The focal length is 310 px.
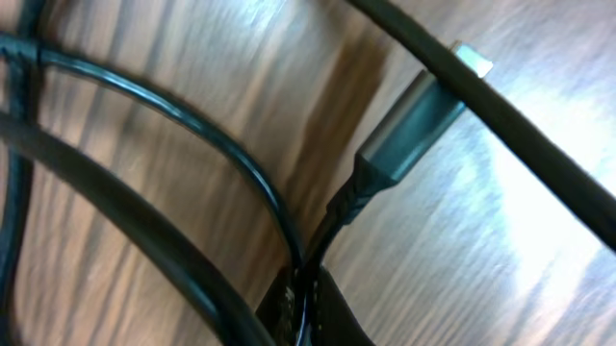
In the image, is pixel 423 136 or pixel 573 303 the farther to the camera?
pixel 573 303

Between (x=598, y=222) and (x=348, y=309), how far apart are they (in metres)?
0.046

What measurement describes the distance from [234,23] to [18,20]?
54mm

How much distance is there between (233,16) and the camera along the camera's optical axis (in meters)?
0.075

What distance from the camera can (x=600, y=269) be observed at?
3.59 inches

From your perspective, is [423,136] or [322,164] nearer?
[423,136]

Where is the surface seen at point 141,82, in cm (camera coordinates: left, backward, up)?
(4.4, -8.1, 2.4)

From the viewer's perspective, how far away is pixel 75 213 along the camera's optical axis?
0.308 ft

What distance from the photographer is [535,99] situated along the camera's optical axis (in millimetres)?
77

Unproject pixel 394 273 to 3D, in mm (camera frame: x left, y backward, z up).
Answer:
(-26, -95, -30)

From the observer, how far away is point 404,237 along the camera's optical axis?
0.091 metres

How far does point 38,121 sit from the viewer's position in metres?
0.085

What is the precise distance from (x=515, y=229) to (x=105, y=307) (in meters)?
0.132

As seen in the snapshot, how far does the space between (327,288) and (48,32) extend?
95 mm

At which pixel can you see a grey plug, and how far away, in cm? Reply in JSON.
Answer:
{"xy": [409, 119], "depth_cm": 6.1}

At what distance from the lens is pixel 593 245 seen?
0.292 feet

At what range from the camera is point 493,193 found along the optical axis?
0.281ft
